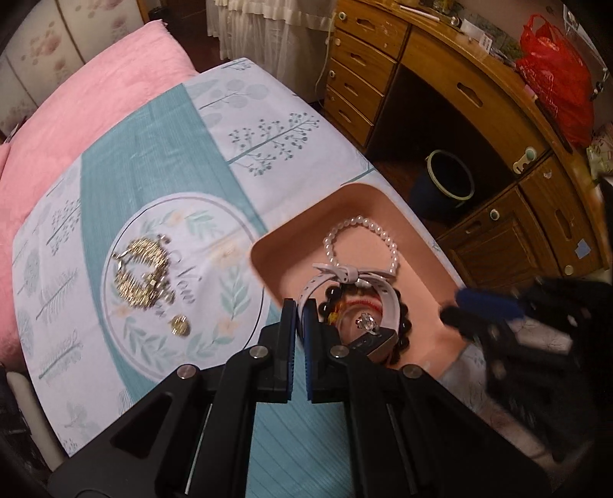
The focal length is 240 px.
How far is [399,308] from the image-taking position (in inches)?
7.17

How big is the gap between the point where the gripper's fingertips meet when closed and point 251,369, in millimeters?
64

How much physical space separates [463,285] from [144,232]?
14.58 inches

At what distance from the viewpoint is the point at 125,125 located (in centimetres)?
28.8

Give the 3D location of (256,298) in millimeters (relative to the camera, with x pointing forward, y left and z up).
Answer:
(210, 40, -53)

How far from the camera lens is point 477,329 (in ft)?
0.349

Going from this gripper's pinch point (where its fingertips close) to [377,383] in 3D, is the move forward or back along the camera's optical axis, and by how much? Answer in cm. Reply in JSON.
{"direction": "back", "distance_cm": 6.9}

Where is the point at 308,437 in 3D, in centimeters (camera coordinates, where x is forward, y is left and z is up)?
(16.6, -0.8, -18.5)

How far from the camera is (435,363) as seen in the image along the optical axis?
0.545 feet

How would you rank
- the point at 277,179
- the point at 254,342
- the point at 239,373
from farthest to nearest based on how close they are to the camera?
the point at 277,179 > the point at 254,342 > the point at 239,373

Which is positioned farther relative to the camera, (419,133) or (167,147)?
(419,133)

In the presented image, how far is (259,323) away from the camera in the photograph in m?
0.202

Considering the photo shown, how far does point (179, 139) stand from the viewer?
27.1cm

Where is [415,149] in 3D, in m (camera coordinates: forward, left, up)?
(1.121, -0.634, 0.507)

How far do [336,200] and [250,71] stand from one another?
30.8cm

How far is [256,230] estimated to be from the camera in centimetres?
23.1

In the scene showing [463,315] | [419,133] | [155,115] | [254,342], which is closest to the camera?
[463,315]

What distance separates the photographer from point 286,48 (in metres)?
0.790

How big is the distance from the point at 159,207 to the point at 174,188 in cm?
2.9

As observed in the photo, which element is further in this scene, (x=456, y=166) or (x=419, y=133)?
(x=419, y=133)

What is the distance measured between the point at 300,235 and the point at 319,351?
142 mm

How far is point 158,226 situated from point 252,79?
0.278m

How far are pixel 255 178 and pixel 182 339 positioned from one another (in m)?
0.186

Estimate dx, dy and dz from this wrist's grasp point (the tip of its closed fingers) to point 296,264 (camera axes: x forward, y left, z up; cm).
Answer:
(8.8, 0.3, 1.3)

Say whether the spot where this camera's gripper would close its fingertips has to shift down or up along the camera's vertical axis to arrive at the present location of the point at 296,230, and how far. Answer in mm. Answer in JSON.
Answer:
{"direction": "up", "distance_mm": 44}

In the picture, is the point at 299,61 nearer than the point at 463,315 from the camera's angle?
No

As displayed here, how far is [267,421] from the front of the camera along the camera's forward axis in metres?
0.171
